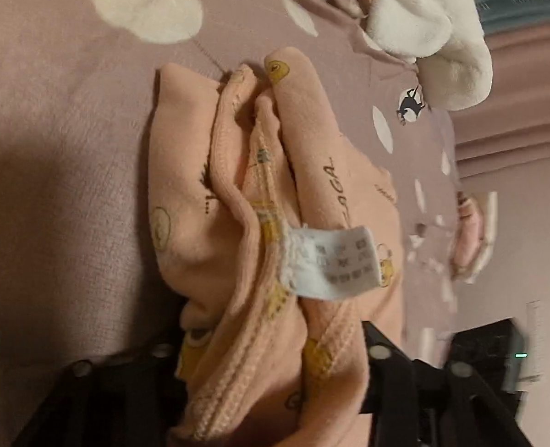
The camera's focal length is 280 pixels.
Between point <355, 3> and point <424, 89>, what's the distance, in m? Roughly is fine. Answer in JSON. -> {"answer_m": 0.27}
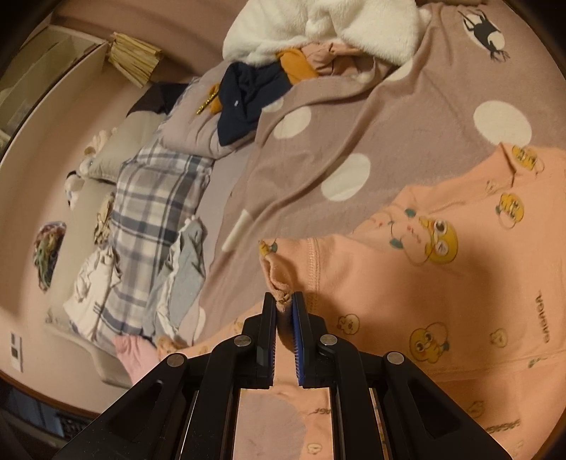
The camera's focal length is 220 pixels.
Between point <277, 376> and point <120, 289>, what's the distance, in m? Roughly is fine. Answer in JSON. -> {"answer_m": 0.51}
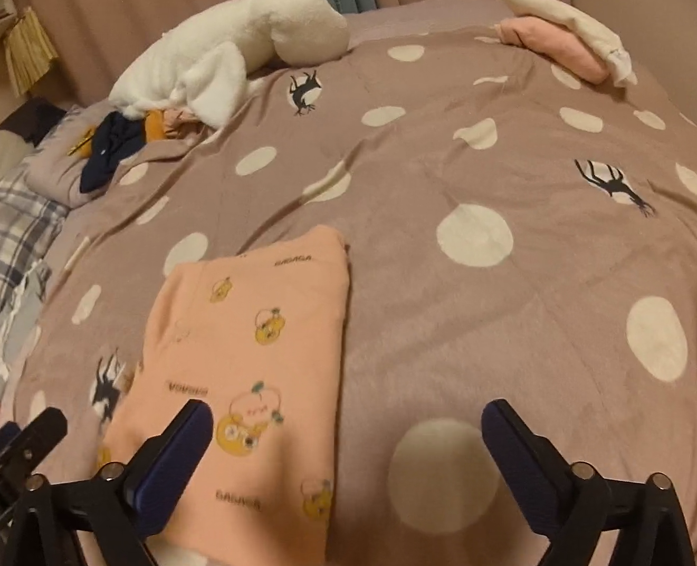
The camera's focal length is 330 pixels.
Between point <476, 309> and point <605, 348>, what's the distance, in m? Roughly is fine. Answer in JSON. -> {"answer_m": 0.10}
